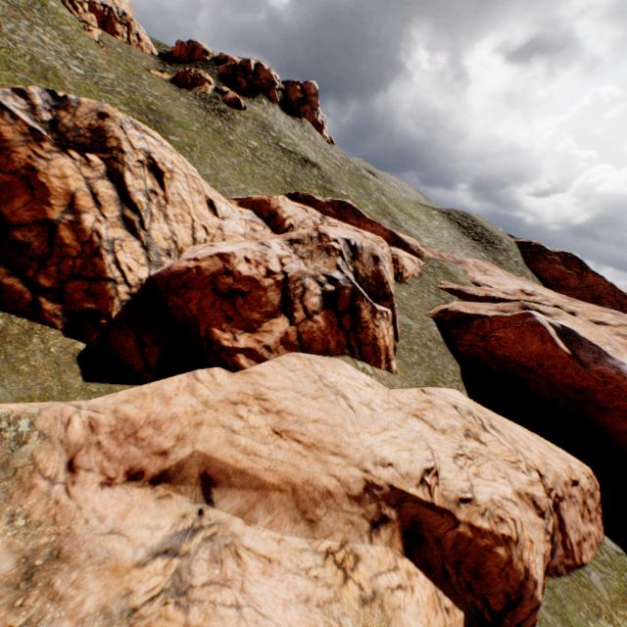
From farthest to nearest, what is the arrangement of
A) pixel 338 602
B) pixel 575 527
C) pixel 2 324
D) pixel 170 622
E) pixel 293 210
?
pixel 293 210 → pixel 575 527 → pixel 2 324 → pixel 338 602 → pixel 170 622

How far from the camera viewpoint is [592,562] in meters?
15.0

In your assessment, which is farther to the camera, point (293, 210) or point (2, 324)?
point (293, 210)

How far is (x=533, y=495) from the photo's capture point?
12305mm

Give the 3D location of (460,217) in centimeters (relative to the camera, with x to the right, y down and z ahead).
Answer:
(2954, -1914, 6281)

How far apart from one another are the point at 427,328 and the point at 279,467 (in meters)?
20.2

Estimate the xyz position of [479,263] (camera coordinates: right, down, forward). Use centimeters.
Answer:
(2445, -743, 4616)

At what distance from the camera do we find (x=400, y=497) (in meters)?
10.5

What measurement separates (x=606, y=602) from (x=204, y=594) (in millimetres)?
17717

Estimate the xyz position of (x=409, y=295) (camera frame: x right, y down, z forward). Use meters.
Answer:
(9.39, -1.78, 30.83)

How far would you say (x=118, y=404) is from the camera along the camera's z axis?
35.5 ft

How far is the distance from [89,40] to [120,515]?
59.9m

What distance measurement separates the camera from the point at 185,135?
35.1 metres

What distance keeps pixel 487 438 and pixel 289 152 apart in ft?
155

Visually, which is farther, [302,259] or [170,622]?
[302,259]

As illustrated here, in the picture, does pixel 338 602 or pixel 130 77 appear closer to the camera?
pixel 338 602

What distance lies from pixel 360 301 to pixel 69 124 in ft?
56.4

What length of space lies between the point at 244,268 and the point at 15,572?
1149cm

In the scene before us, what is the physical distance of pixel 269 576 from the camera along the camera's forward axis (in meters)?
7.99

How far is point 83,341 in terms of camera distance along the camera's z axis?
12.7 m

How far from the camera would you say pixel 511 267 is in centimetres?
5447

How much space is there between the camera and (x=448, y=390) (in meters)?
17.7

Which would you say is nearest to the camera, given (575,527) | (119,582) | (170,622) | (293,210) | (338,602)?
(170,622)
